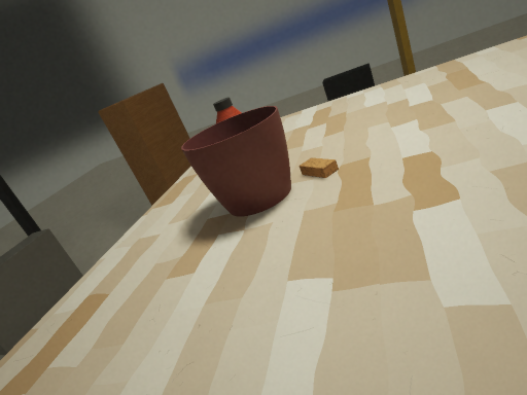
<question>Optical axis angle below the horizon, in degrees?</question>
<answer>22</answer>
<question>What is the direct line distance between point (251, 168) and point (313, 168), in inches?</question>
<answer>4</answer>
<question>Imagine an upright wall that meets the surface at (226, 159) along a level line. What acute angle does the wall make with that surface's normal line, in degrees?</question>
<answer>84</answer>
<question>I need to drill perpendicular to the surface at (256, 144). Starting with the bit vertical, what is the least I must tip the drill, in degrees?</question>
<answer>85</answer>
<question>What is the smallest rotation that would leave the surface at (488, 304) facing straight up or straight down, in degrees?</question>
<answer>0</answer>
